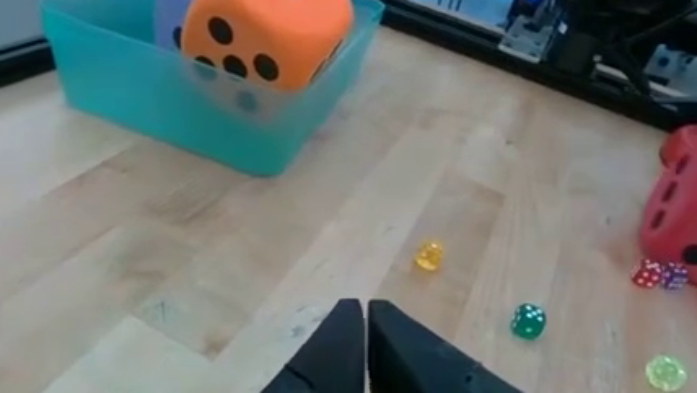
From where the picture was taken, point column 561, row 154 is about 49 cm away.
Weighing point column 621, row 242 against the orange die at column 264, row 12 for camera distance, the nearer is the orange die at column 264, row 12.
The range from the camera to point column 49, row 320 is 22 cm.
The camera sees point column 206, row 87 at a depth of 32 cm.
